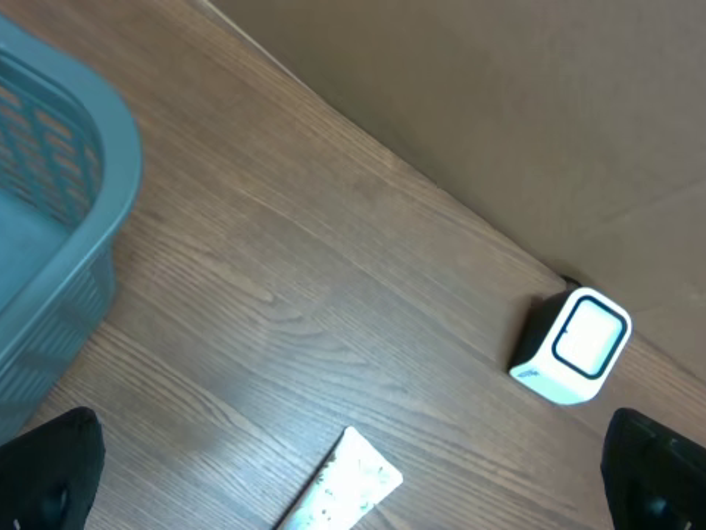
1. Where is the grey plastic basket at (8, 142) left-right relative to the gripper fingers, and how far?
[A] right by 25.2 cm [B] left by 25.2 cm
B
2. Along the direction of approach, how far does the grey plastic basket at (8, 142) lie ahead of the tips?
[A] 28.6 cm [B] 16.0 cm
A
